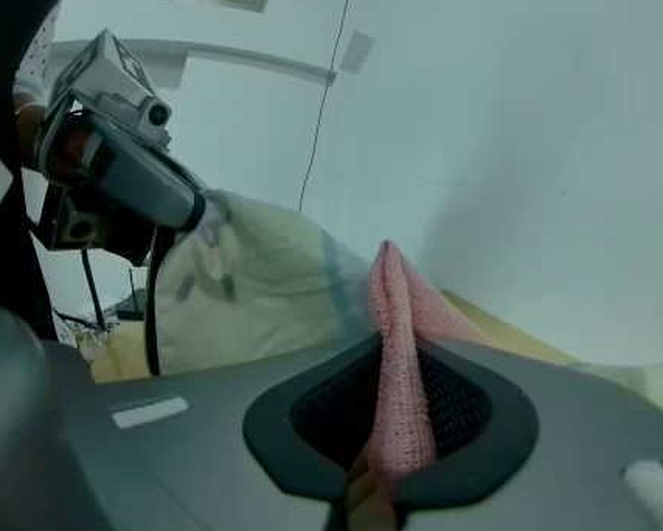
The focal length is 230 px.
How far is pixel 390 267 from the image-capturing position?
0.387 ft

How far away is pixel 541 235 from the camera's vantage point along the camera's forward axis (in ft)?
0.909

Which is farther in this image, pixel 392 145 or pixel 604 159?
pixel 392 145

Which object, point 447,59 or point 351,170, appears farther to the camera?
point 351,170

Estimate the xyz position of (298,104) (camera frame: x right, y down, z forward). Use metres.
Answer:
(-0.181, -0.700, 0.912)

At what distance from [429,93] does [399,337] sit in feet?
2.129

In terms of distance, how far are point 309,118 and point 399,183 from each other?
618 millimetres

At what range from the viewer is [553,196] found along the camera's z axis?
246mm

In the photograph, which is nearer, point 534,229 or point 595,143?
point 595,143

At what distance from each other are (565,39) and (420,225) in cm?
51.8

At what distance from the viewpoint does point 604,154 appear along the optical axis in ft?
0.510

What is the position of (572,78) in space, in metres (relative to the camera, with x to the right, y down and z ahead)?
(0.359, -0.280, 0.161)

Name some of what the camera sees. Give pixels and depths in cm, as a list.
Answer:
- cloth [402, 356]: 8.9 cm

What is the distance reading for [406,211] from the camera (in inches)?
24.10

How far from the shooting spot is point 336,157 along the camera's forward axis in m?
1.023

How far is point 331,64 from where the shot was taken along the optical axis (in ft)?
2.712

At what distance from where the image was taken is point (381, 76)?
677 millimetres

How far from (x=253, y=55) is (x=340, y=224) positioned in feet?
2.750
